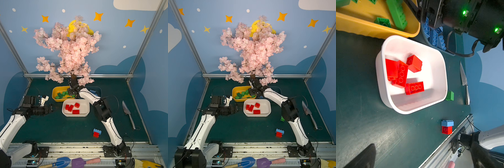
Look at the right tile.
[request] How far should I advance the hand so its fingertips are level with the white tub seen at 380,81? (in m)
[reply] 0.129 metres
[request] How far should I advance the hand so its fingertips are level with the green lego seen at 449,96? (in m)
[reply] 0.333 metres
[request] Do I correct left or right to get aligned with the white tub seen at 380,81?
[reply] left
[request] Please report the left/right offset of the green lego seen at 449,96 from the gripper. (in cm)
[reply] 13.3 centimetres to the right
